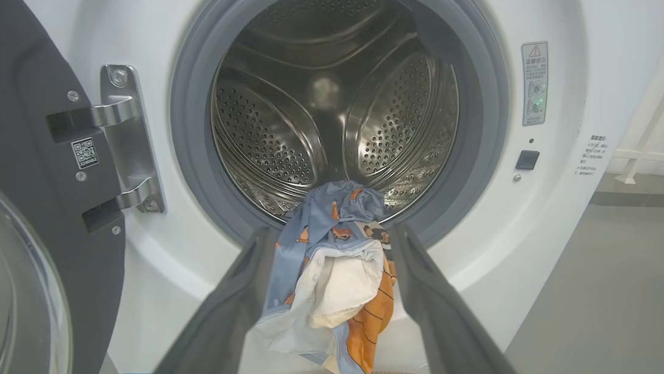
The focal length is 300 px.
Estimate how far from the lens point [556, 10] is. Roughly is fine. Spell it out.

twenty-three centimetres

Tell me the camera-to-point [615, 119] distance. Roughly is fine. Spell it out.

twenty-seven centimetres

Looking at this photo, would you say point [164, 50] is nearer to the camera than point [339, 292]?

yep

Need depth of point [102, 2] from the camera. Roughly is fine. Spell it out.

twenty centimetres

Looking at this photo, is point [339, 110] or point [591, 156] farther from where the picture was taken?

point [339, 110]

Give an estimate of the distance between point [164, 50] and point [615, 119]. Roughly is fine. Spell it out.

forty-one centimetres

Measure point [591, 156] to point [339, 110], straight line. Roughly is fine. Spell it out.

thirty-nine centimetres

